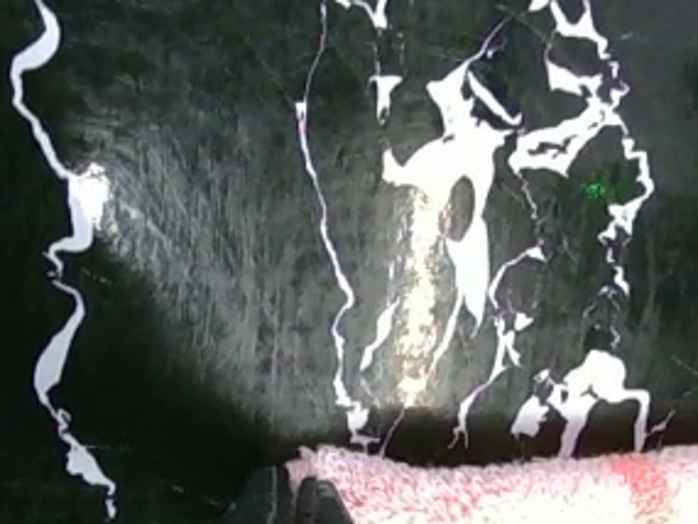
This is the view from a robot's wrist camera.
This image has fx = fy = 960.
Input: Give the depth of pixel (260, 270) relative to the camera. Use inches.
Output: 5.5 inches
Input: What is the depth value of pixel (155, 459)? Use inches.
Output: 5.5 inches
Input: Tell me: pixel (375, 30) or pixel (647, 495), which is nearer the camera?
Output: Pixel (375, 30)
Input: How far is pixel (591, 138) from where the picture was taken? Use inches.
Output: 6.3 inches
Input: Estimate the camera's range to pixel (530, 393). Use inches.
Output: 6.6 inches
Input: distance from camera to pixel (640, 500)? Use inches.
Output: 6.7 inches
